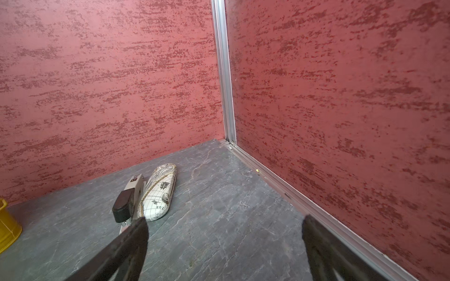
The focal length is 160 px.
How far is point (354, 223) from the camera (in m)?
0.292
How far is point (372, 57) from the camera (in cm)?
20.9
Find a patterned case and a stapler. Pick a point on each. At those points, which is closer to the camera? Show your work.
Patterned case: pixel (159, 191), depth ≈ 32.7 cm
Stapler: pixel (131, 200), depth ≈ 29.4 cm
Comparison: 29.4 < 32.7
Answer: stapler
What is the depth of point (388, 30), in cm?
19.0
